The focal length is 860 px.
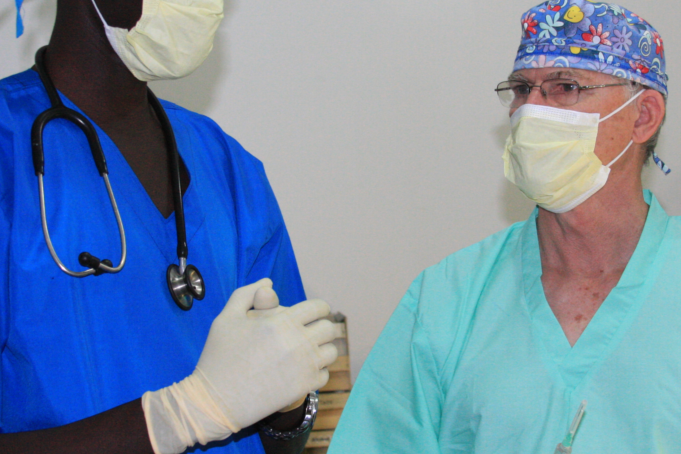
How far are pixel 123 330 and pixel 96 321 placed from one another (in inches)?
1.4

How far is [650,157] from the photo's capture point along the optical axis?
142 cm

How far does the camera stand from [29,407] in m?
1.01

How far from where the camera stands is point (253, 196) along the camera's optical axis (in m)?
1.30

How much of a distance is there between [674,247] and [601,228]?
0.11m

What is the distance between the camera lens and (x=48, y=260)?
3.35 ft

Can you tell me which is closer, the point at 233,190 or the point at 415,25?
the point at 233,190

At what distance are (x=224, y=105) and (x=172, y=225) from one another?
5.15 feet

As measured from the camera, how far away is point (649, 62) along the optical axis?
133 cm

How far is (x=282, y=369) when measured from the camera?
1.05 m

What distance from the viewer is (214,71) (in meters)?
2.68

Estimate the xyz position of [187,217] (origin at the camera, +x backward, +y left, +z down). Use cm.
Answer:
(-119, 21, -1)

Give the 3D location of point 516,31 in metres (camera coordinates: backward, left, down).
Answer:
(-2.72, -0.56, -0.63)

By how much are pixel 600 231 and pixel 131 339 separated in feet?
2.35

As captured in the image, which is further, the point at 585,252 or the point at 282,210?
the point at 282,210

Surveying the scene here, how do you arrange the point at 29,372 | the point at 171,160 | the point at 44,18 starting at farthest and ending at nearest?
the point at 44,18 > the point at 171,160 > the point at 29,372

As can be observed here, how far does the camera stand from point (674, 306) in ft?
3.95

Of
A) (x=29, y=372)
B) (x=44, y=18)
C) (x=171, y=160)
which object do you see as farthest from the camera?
(x=44, y=18)

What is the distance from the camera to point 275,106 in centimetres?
269

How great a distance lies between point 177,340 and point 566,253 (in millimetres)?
607

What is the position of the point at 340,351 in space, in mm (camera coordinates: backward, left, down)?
(-2451, -1, 351)

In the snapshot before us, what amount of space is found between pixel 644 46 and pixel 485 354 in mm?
540

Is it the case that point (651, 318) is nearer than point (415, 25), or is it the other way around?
point (651, 318)
